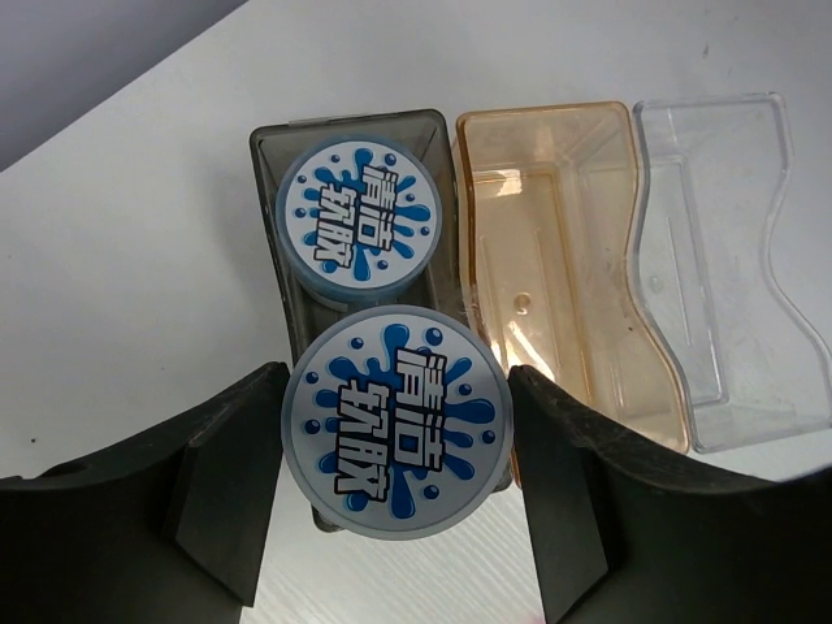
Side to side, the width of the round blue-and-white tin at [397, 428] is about 57 millimetres.
